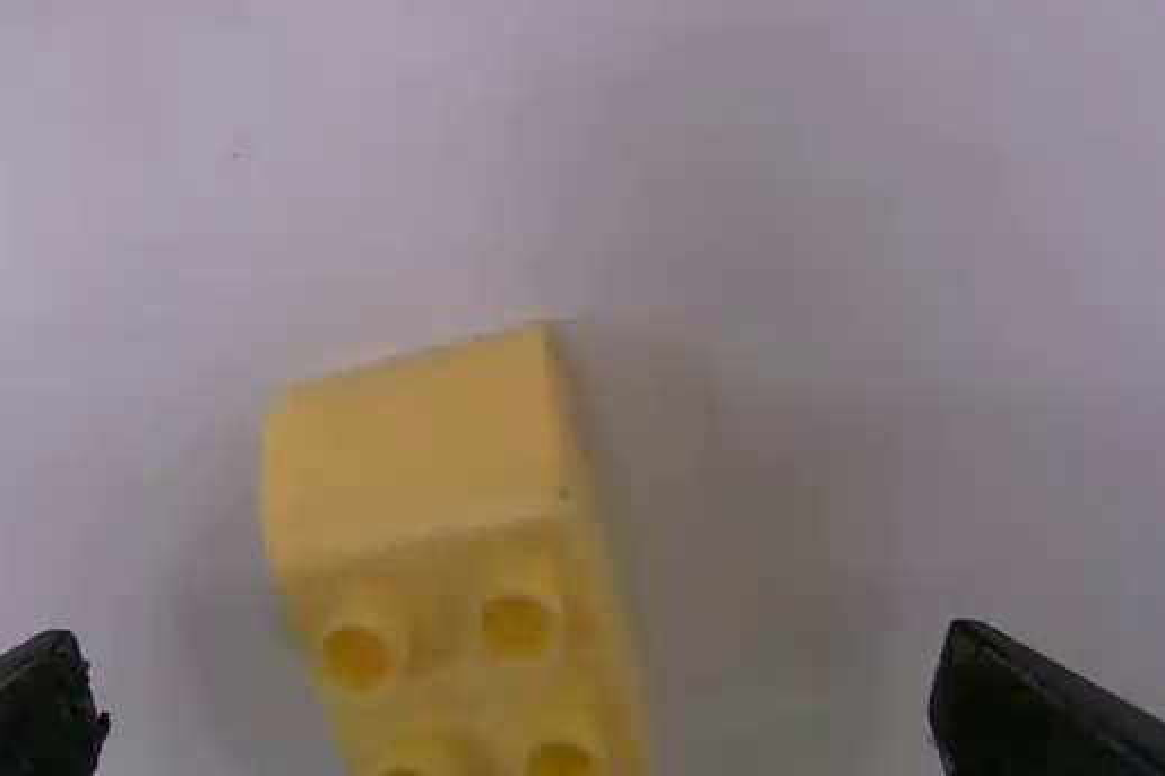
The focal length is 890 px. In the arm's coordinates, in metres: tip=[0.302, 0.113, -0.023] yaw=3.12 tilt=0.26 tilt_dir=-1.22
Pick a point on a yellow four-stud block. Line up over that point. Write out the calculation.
Yellow four-stud block: pixel (426, 453)
Spot straight below the gripper: (513, 677)
Offset right in the image ≈ -0.009 m
Offset up in the image ≈ 0.026 m
Image right, in the arm's axes = (cos(yaw), sin(yaw)) = (cos(3.12), sin(3.12)) = (-1.000, 0.022)
Image up, in the arm's axes = (-sin(yaw), cos(yaw)) = (-0.022, -1.000)
Move = offset right × image right + offset up × image up = -0.009 × (-1.000, 0.022) + 0.026 × (-0.022, -1.000) = (0.008, -0.026) m
New position = tip + move = (0.302, 0.113) + (0.008, -0.026) = (0.310, 0.087) m
Length of the move = √(0.008² + (-0.026)²) = 0.027 m
Lined up already (within 0.02 m)? 0.027 ≥ 0.02, so no
